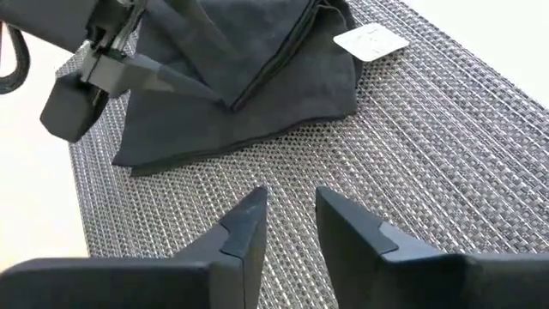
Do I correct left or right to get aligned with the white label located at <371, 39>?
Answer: Easy: right.
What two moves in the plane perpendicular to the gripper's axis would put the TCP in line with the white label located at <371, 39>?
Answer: The gripper should go 0.067 m right and 0.063 m up.
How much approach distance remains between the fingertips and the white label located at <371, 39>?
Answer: 0.145 m.
